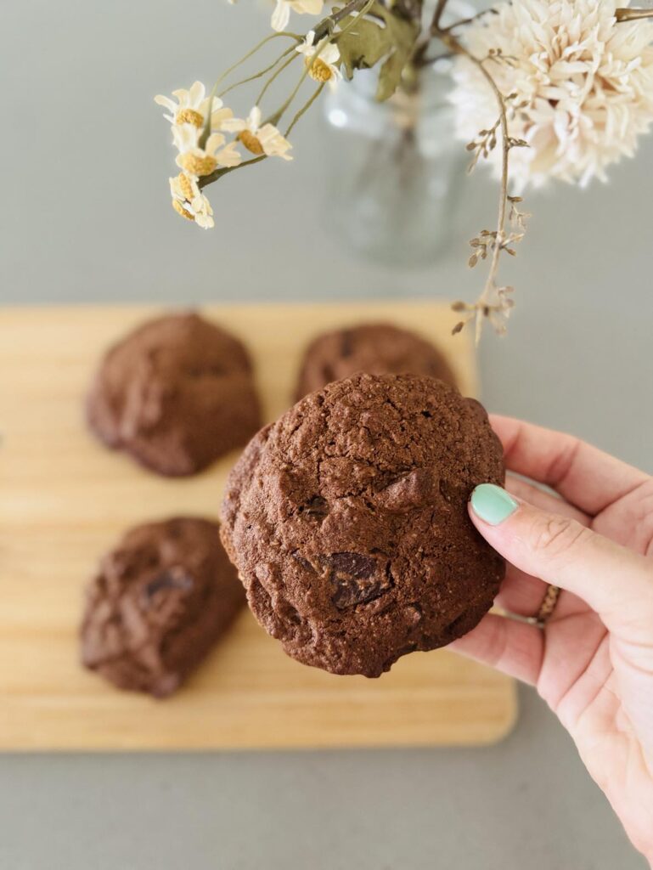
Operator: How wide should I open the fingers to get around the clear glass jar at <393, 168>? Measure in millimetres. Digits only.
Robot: 65
